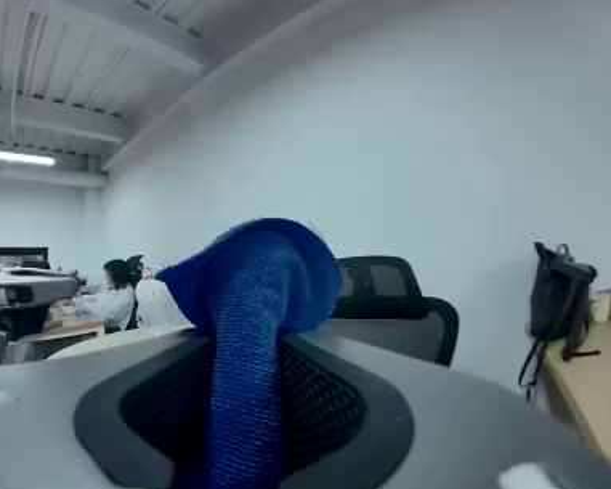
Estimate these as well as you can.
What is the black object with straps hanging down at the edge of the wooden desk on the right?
It is a black backpack.
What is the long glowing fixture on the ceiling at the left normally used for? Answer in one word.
Lighting
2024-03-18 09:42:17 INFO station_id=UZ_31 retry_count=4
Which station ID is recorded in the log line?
The station ID recorded in the log line is UZ_31.
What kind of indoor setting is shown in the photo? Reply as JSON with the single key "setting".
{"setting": "office"}
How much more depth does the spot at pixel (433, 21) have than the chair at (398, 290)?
about 8.1 inches
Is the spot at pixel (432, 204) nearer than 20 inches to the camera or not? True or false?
false
